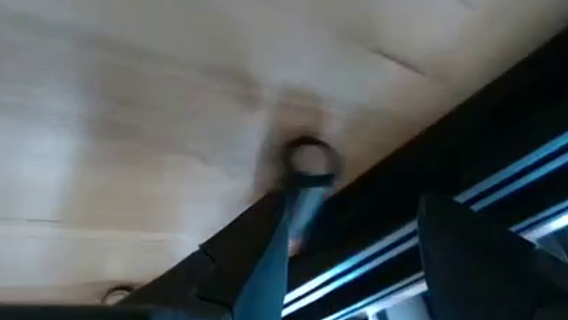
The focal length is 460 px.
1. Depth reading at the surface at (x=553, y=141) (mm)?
approximately 102 millimeters
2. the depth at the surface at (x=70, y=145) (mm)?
approximately 97 millimeters
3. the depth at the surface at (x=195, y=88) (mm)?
approximately 89 millimeters
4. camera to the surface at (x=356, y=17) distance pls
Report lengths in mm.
approximately 82 millimeters
